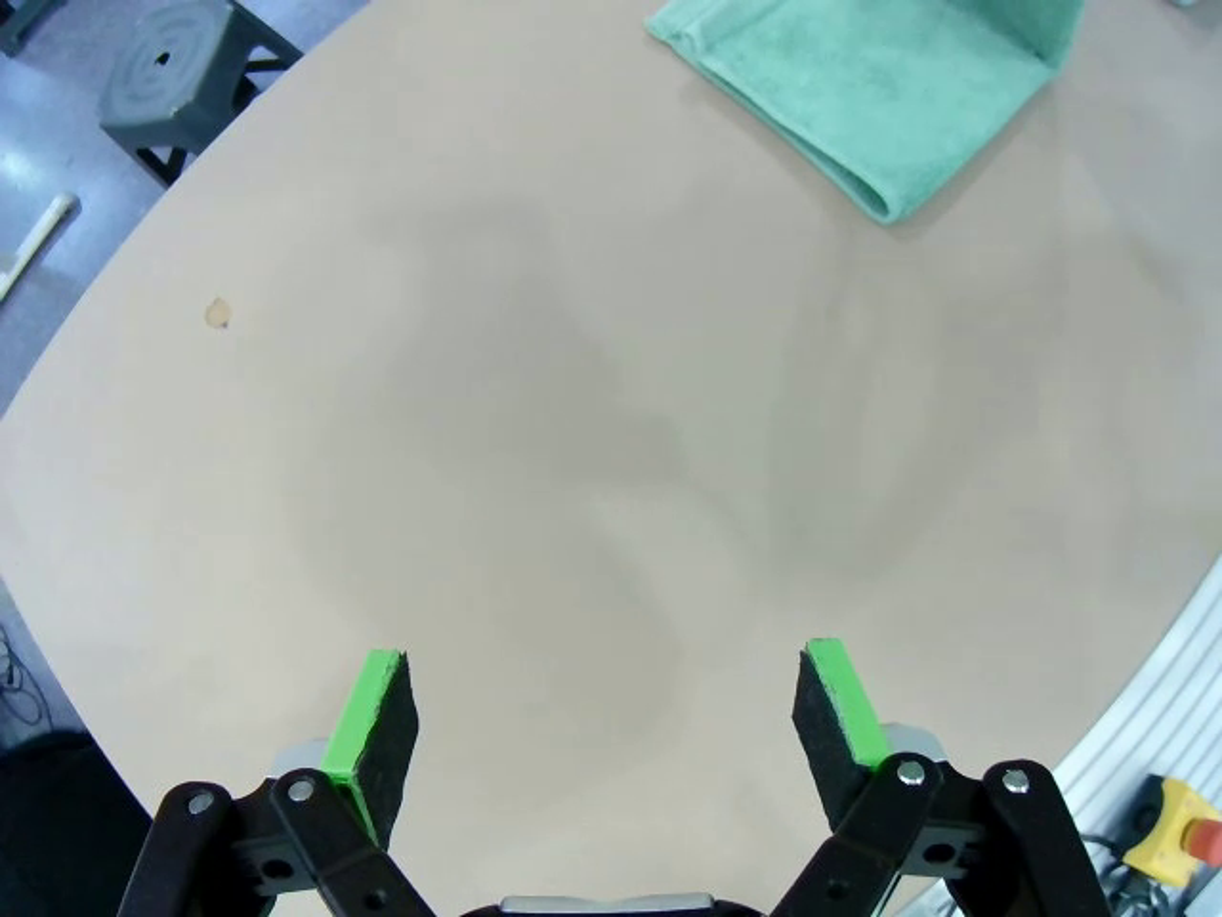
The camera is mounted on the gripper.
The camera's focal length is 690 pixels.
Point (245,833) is 23.7 centimeters above the table.
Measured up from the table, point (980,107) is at 0.0 centimeters.
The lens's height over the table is 31.9 centimeters.
